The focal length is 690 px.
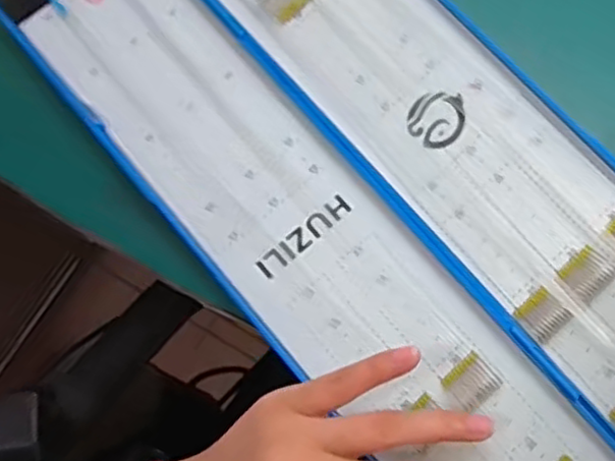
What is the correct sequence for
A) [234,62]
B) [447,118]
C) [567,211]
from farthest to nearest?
1. [234,62]
2. [447,118]
3. [567,211]

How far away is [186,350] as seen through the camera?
1.921ft

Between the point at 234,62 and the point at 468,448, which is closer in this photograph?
the point at 468,448

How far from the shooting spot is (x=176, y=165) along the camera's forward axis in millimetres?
381

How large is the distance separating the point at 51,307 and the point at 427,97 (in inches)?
38.78

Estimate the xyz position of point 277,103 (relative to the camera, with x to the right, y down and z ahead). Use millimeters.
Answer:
(-12, -65, 374)

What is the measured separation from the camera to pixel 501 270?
0.312 metres

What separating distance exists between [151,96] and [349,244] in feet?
0.451

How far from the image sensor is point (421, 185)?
0.335 metres

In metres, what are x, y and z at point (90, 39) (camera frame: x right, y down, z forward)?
(-0.109, -0.101, 0.415)

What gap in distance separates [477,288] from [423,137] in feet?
0.264

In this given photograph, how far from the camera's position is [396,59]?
0.354 meters

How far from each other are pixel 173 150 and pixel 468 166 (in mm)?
154

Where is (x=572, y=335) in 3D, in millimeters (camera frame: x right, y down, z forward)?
(119, 47, 291)

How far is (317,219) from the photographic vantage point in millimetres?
349

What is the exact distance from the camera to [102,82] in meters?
0.405

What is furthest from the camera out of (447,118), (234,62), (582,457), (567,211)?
(234,62)

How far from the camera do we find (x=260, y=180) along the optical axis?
0.363 m

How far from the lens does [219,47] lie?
39.3 centimetres

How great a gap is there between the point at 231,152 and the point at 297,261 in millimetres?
69

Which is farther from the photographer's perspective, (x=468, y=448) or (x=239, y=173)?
(x=239, y=173)

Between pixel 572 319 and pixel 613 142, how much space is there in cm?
11.7
